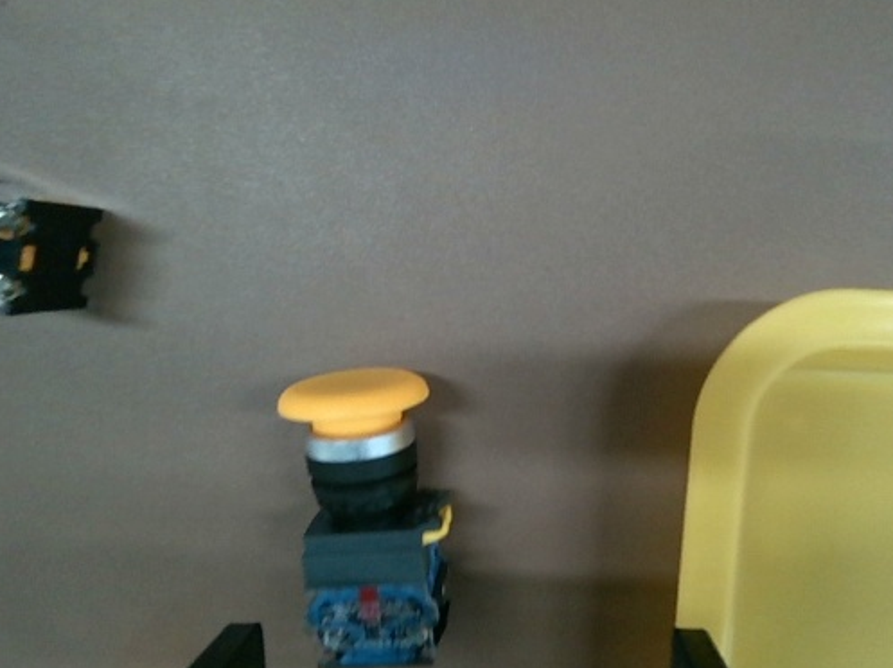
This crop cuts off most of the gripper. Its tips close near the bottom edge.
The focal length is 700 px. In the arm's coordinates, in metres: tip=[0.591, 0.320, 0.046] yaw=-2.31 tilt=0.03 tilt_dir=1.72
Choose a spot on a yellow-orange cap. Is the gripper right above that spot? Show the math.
Yellow-orange cap: pixel (360, 403)
Spot straight below the gripper: (487, 566)
Error right in the picture ~ -0.028 m
Error up in the picture ~ 0.056 m
Picture right, in the arm's axes = (cos(yaw), sin(yaw)) = (cos(-2.31), sin(-2.31)) = (-0.674, -0.739)
Picture up, in the arm's axes = (-sin(yaw), cos(yaw)) = (0.739, -0.674)
Move = error right * picture right + error up * picture up = -0.028 * (-0.674, -0.739) + 0.056 * (0.739, -0.674) = (0.060, -0.017) m
Goal = tip + move = (0.591, 0.320) + (0.060, -0.017) = (0.651, 0.303) m
Distance to move = sqrt(0.060**2 + (-0.017)**2) = 0.062 m
Lined up (within 0.02 m)? 0.062 >= 0.02, so no
